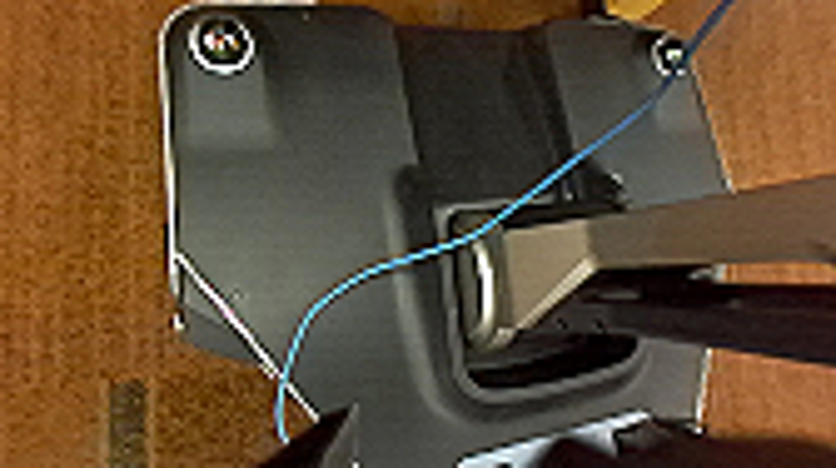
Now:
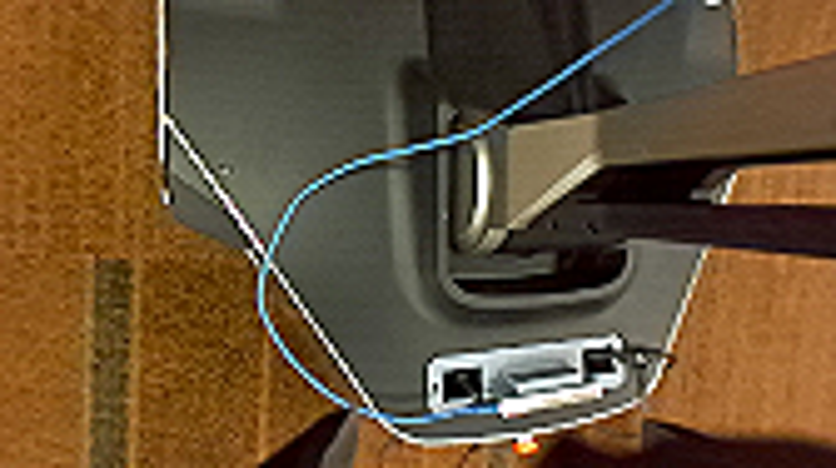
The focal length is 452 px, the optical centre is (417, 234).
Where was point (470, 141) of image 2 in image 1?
[468, 245]
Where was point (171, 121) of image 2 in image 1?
[181, 255]
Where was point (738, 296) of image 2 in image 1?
hidden
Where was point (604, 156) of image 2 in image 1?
[599, 260]
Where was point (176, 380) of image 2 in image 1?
out of view
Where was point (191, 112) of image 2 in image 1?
[200, 245]
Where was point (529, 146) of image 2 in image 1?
[526, 251]
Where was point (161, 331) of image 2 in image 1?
[178, 450]
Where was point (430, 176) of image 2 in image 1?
[434, 279]
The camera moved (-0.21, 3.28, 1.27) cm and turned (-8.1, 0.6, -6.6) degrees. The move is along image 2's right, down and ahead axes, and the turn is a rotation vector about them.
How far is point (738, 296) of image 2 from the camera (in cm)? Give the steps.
In image 1: hidden, so can't triangulate
Depth: about 100.7 cm
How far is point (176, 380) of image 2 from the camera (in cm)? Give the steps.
In image 1: out of view, so can't triangulate
Depth: about 64.9 cm
